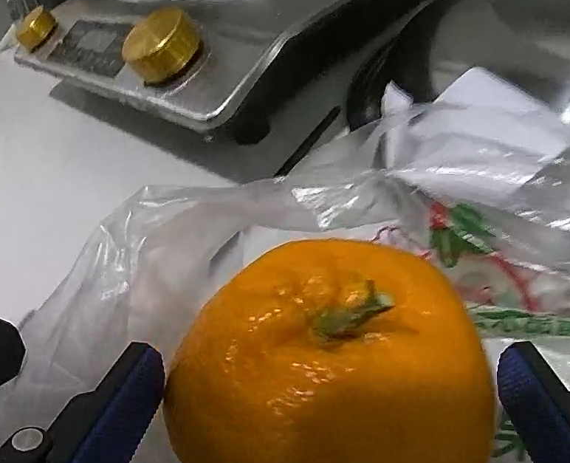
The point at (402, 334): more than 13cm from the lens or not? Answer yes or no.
No.
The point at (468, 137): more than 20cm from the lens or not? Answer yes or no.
No.
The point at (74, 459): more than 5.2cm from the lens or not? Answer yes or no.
Yes.
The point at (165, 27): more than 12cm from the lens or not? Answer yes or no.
Yes.
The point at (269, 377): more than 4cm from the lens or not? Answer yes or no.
Yes.
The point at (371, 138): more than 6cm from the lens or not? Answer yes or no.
Yes.
